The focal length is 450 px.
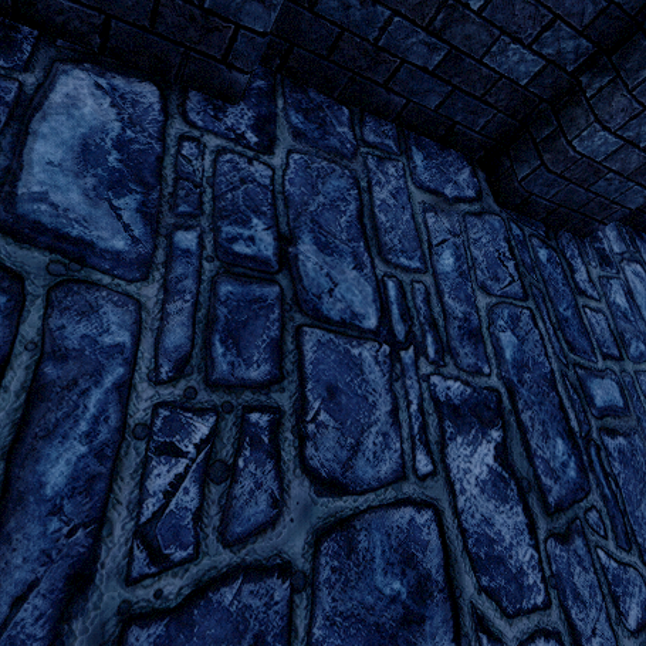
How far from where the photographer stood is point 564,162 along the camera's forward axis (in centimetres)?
257

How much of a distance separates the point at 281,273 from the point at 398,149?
1295mm

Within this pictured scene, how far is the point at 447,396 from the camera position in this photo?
200cm

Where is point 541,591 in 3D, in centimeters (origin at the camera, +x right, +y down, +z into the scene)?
(87, 105, 181)

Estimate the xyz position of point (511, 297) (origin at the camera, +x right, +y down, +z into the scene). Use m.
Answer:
(1.10, -0.16, 2.55)

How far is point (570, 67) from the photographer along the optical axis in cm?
241

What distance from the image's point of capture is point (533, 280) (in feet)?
8.97

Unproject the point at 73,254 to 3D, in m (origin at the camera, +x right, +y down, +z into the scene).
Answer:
(-0.79, -0.22, 1.49)

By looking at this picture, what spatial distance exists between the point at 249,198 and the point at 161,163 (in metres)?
0.36

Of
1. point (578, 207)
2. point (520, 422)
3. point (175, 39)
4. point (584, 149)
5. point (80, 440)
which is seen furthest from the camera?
point (578, 207)

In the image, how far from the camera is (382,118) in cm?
268

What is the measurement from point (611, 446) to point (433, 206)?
163 cm

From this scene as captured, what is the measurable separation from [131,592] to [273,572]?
378 mm

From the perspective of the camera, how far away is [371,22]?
214 centimetres

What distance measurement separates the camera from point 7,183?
1481 millimetres

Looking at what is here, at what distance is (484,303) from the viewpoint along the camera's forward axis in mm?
2402

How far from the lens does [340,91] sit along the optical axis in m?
2.49

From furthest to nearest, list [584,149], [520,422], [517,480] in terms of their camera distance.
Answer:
[584,149], [520,422], [517,480]

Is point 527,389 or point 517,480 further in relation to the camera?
point 527,389

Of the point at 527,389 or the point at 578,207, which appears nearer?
the point at 527,389

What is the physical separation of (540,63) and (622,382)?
1.97 metres

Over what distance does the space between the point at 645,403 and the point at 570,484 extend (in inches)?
42.9
